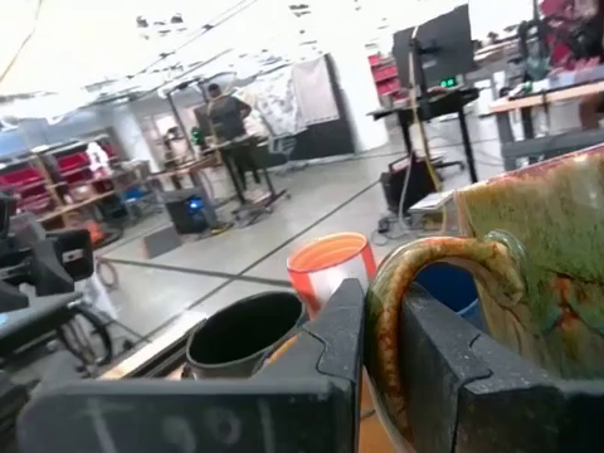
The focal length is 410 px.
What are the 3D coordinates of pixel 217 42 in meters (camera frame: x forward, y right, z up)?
(4.886, -0.977, 2.155)

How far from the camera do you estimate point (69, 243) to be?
0.510m

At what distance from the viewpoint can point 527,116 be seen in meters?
1.895

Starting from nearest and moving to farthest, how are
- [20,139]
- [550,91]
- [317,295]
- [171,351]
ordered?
[317,295] < [171,351] < [550,91] < [20,139]

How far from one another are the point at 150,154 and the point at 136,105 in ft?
1.835

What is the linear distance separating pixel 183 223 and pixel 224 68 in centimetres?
189.9

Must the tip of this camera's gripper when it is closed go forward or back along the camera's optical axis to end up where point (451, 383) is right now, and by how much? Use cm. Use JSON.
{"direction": "back", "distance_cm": 4.5}

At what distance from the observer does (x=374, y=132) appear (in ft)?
15.582

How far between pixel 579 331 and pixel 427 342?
5.4 centimetres

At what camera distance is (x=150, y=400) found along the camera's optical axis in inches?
1.41

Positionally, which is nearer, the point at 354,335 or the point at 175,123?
the point at 354,335

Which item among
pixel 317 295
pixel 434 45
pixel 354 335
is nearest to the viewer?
pixel 354 335

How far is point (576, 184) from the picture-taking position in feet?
0.306

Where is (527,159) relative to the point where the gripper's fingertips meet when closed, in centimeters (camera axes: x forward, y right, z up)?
(173.6, 105.7, 34.2)

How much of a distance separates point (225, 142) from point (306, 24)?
69.70 inches

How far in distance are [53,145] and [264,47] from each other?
255.2 centimetres

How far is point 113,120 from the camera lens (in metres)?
4.749

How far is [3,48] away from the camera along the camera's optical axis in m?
4.164

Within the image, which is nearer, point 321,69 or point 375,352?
point 375,352

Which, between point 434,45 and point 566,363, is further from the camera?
point 434,45

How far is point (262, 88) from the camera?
4.933 meters

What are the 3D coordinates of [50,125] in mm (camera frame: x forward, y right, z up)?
(4545, -2609, 1062)

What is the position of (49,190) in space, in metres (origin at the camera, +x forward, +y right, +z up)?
(4.491, -2.589, 0.371)

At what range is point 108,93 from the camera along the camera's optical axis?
4688mm

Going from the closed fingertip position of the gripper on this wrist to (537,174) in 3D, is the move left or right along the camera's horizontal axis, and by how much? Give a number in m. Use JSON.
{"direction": "right", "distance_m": 0.038}

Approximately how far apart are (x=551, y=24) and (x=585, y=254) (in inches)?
91.47

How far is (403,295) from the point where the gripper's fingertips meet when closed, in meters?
0.016
